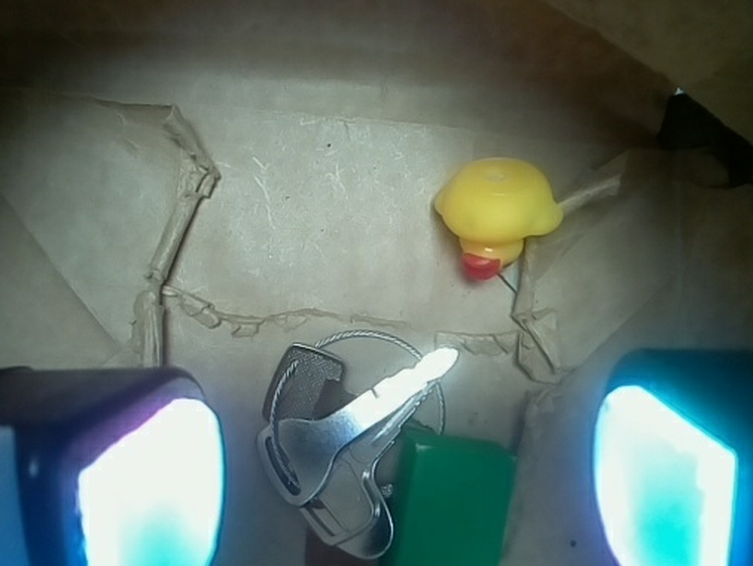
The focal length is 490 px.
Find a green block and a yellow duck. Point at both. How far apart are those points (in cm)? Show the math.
Green block: at (450, 504), depth ≈ 12.9 cm
Yellow duck: at (497, 200), depth ≈ 13.1 cm
Gap across the image ≈ 8.2 cm
Depth gap = 13.1 − 12.9 = 0.2 cm
Total distance = √(gap across the image² + depth gap²) = √(8.2² + 0.2²) = 8.2 cm
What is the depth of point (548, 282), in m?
0.15
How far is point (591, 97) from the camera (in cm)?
15.4
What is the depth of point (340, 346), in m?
0.14
